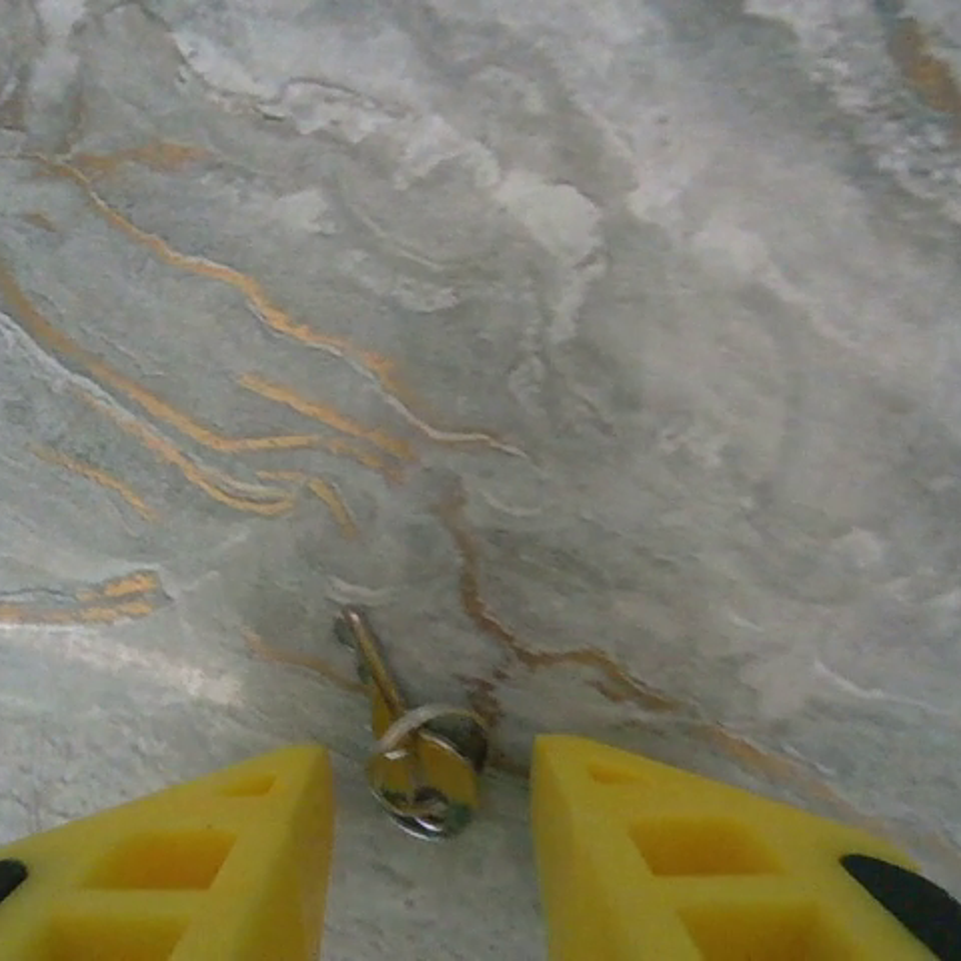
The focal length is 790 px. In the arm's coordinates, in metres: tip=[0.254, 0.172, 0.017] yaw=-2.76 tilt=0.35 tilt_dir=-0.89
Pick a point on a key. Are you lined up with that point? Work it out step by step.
Key: at (427, 759)
Where the gripper would land: (433, 772)
Offset right in the picture ≈ -0.001 m
Offset up in the picture ≈ 0.001 m
Picture right, in the arm's axes = (cos(yaw), sin(yaw)) = (cos(-2.76), sin(-2.76)) = (-0.928, -0.372)
Picture up, in the arm's axes = (-sin(yaw), cos(yaw)) = (0.372, -0.928)
Move = offset right × picture right + offset up × picture up = -0.001 × (-0.928, -0.372) + 0.001 × (0.372, -0.928) = (0.001, -0.001) m
Goal = tip + move = (0.254, 0.172) + (0.001, -0.001) = (0.255, 0.171) m
Length of the move = √(0.001² + (-0.001)²) = 0.001 m
Lined up (within 0.02 m)? 0.001 < 0.02, so yes
